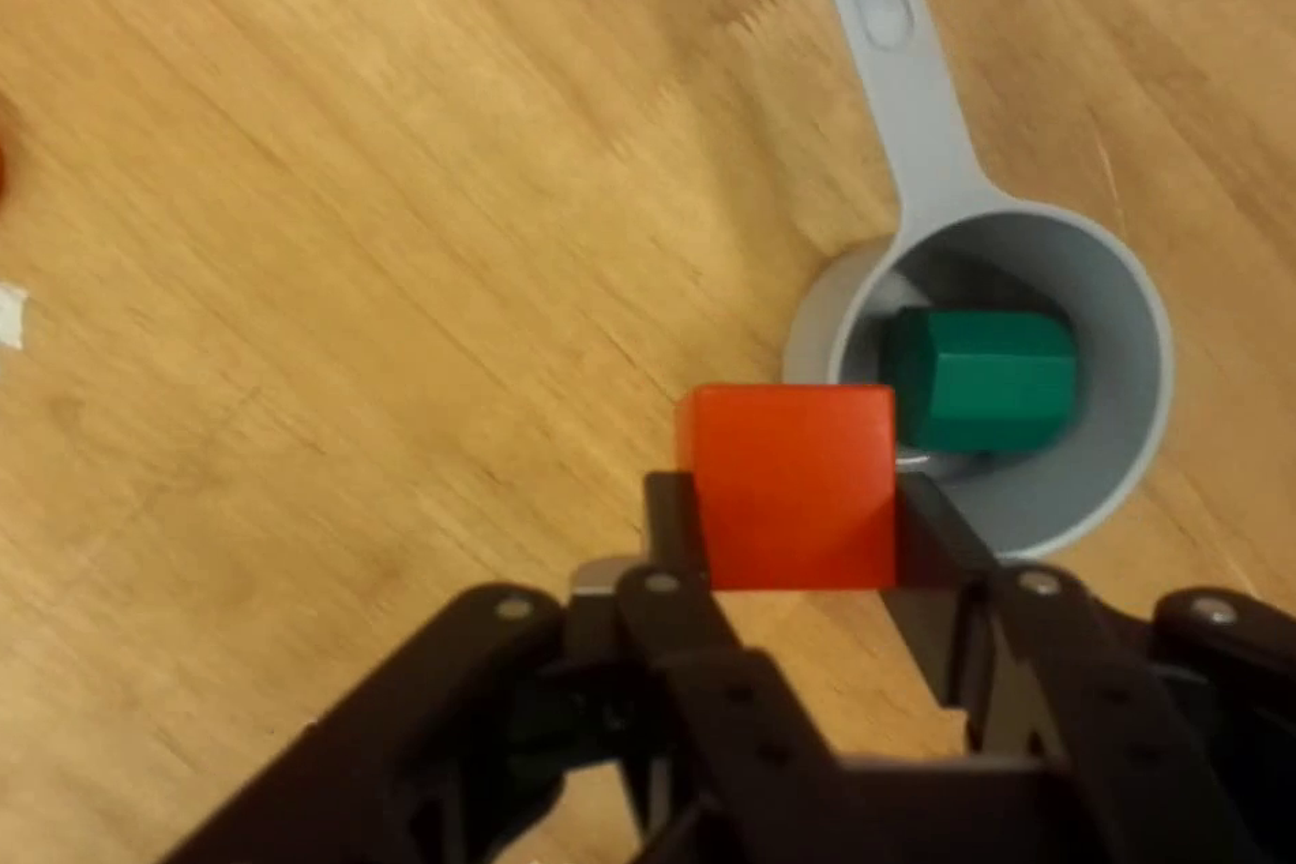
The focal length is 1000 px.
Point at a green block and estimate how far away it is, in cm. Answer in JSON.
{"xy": [979, 367], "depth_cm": 24.7}
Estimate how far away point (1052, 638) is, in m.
0.110
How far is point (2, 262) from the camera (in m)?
0.256
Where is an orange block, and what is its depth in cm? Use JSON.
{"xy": [785, 446], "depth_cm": 15.9}
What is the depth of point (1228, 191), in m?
0.295
